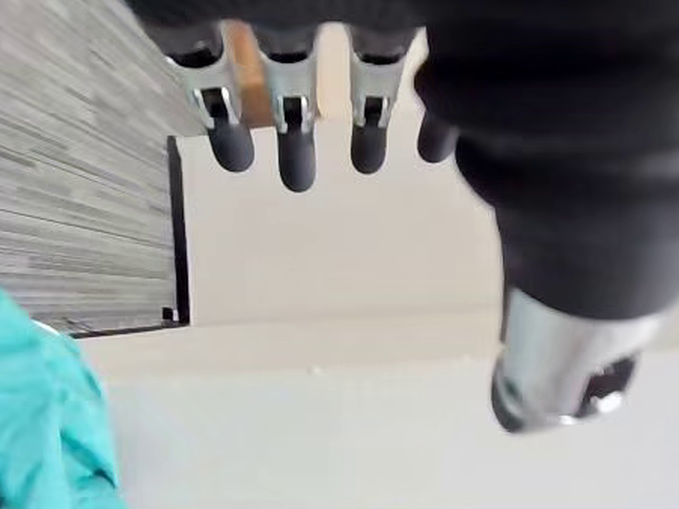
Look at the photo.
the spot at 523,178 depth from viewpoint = 7.9 centimeters.
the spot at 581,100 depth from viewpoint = 6.5 centimeters.
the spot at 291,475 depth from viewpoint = 29.6 centimeters.
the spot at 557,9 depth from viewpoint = 6.1 centimeters.
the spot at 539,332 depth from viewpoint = 10.5 centimeters.
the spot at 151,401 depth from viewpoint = 32.0 centimeters.
